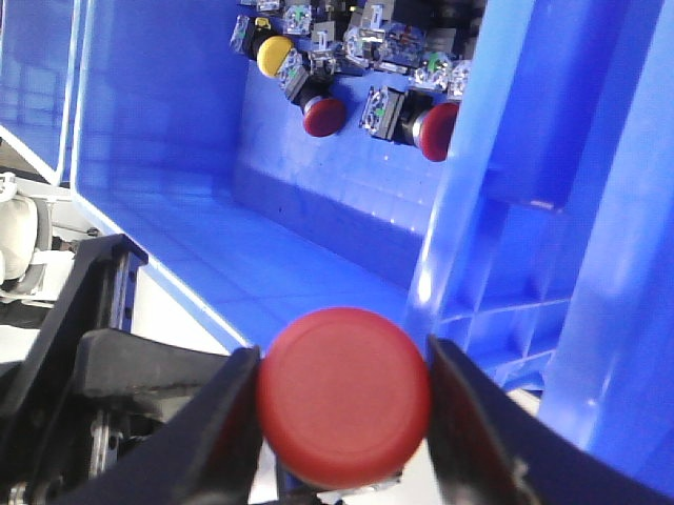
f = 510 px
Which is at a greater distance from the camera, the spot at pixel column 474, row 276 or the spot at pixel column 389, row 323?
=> spot at pixel column 474, row 276
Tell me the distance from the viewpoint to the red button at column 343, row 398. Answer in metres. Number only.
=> 0.100
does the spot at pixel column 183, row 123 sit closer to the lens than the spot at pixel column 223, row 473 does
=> no
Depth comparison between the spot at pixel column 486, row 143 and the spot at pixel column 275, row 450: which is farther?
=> spot at pixel column 486, row 143
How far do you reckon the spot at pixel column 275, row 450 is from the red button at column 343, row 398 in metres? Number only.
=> 0.016
